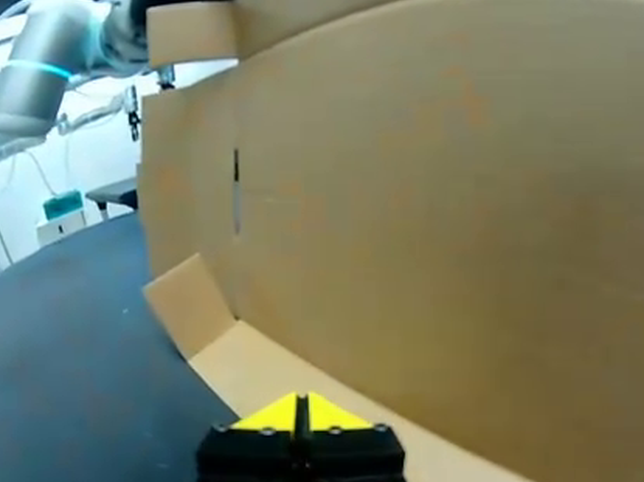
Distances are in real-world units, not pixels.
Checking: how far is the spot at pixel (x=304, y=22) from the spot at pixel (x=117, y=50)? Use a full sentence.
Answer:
The spot at pixel (x=304, y=22) and the spot at pixel (x=117, y=50) sit about 27.5 centimetres from each other.
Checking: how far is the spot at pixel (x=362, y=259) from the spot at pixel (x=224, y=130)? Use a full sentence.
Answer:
The spot at pixel (x=362, y=259) and the spot at pixel (x=224, y=130) sit about 9.5 centimetres from each other.
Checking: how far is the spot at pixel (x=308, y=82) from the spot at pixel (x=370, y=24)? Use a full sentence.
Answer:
The spot at pixel (x=308, y=82) and the spot at pixel (x=370, y=24) sit about 3.5 centimetres from each other.
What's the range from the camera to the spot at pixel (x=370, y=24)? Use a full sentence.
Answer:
Looking through the camera, the spot at pixel (x=370, y=24) is about 8.2 centimetres away.
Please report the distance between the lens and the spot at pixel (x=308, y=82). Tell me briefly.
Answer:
The depth of the spot at pixel (x=308, y=82) is 10.9 centimetres.
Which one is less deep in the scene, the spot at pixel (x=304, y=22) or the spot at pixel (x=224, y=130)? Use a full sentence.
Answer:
For the spot at pixel (x=304, y=22) versus the spot at pixel (x=224, y=130), closer to the camera is the spot at pixel (x=304, y=22).
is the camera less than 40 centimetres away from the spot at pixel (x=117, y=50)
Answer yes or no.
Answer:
yes
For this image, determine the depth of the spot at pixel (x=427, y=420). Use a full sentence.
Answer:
The distance between the lens and the spot at pixel (x=427, y=420) is 9.9 centimetres.
